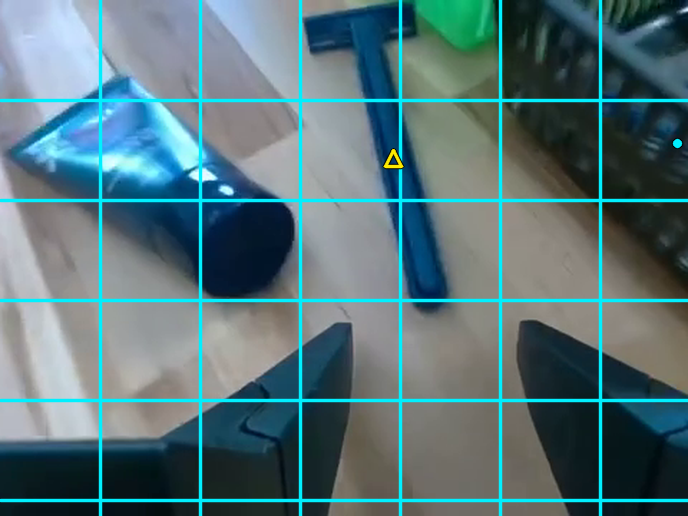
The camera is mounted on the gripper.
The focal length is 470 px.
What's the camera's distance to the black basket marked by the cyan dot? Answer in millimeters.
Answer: 88 mm
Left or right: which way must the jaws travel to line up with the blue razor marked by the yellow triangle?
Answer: left
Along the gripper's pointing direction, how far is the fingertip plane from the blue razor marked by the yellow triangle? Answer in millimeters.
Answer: 35 mm
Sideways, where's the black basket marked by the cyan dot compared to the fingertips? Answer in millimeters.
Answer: right by 42 mm
